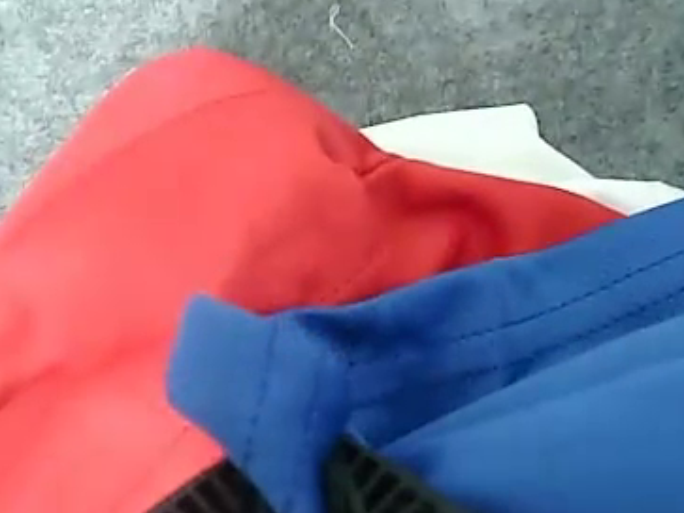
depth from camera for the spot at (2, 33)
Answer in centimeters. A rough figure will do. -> 23 cm
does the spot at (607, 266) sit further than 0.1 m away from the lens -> Yes
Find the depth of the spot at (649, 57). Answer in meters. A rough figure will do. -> 0.19 m
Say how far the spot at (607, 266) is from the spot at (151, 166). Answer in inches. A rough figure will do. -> 3 in
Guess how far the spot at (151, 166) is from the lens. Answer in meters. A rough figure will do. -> 0.15 m
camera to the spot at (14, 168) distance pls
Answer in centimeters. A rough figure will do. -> 23 cm
